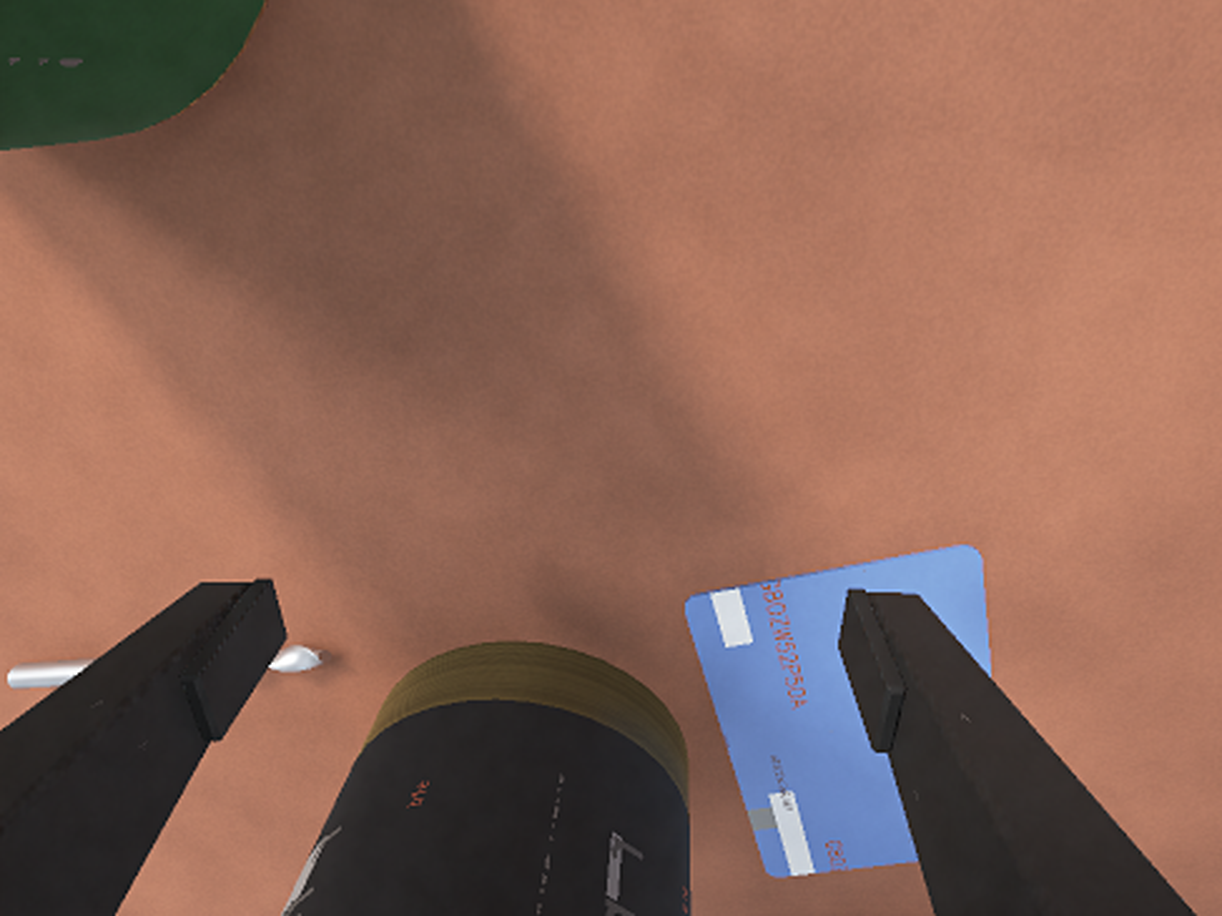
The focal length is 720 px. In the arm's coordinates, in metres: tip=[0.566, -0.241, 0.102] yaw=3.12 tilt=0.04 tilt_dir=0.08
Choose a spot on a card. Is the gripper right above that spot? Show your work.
Card: at (811, 711)
Spot straight below the gripper: (592, 475)
Gap right in the image ~ 0.043 m
Gap up in the image ~ -0.053 m
Image right, in the arm's axes = (cos(yaw), sin(yaw)) = (cos(3.12), sin(3.12)) = (-1.000, 0.022)
Image up, in the arm's axes = (-sin(yaw), cos(yaw)) = (-0.022, -1.000)
Move = gap right * image right + gap up * image up = 0.043 * (-1.000, 0.022) + (-0.053) * (-0.022, -1.000) = (-0.042, 0.054) m
Target = tip + move = (0.566, -0.241) + (-0.042, 0.054) = (0.524, -0.187) m
Distance to move = sqrt((-0.042)**2 + 0.054**2) = 0.068 m
Lined up (within 0.02 m)? 0.068 >= 0.02, so no
